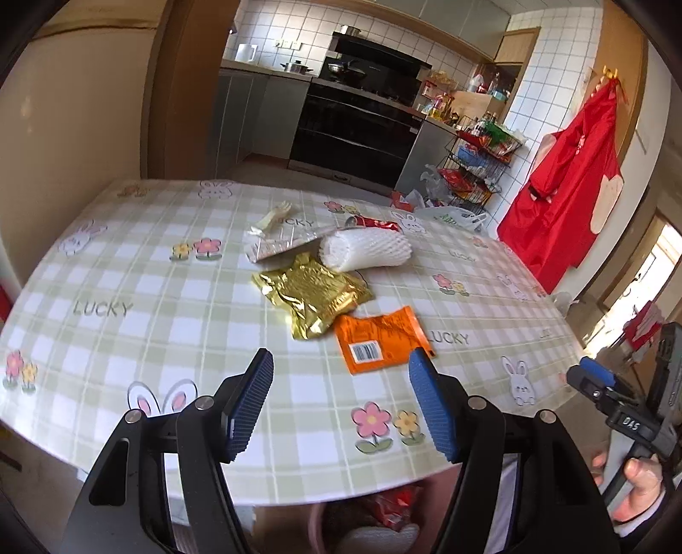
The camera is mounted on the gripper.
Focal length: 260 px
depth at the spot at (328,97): 1.62 metres
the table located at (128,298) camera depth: 0.24 metres
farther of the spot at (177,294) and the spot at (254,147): the spot at (254,147)
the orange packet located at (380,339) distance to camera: 0.31 metres
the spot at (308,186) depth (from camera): 1.85 metres
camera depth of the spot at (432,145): 1.80 metres
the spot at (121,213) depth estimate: 0.34 metres
